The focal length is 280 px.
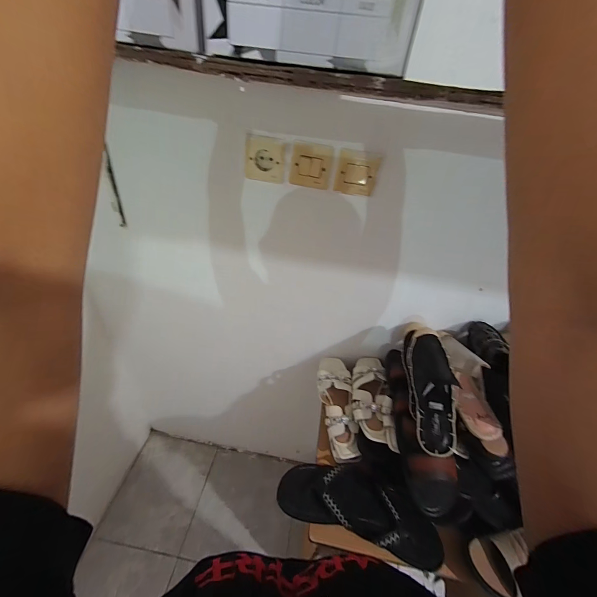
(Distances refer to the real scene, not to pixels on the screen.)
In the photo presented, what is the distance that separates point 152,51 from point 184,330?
85.4cm

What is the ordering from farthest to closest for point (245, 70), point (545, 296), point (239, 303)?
1. point (239, 303)
2. point (245, 70)
3. point (545, 296)

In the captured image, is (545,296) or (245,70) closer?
(545,296)

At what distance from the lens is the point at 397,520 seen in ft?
1.90

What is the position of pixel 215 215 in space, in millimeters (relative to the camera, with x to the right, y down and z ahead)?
(-190, -190, 630)

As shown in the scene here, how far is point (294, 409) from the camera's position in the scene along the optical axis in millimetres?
1363

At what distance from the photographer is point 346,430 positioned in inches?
27.03

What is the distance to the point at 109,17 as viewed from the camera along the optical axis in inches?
4.68

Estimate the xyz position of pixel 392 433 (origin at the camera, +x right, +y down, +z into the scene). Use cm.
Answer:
(20.9, 29.8, 62.6)

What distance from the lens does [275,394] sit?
140.4 centimetres

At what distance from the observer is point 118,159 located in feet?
1.91

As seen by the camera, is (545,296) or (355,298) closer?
(545,296)

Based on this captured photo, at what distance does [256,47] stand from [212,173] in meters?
0.41

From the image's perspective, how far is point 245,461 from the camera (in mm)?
1322

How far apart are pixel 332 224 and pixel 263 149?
0.689 feet

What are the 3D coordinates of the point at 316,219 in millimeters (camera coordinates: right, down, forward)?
(41, -179, 624)

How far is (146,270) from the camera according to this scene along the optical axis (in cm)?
79.7

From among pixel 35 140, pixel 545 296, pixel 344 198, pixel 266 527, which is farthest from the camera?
pixel 266 527

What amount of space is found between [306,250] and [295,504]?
1.813ft

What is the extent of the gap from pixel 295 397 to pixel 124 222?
3.435 feet

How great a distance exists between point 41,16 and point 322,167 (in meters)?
0.47

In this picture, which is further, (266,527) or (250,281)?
(266,527)

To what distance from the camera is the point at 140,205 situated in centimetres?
67.0
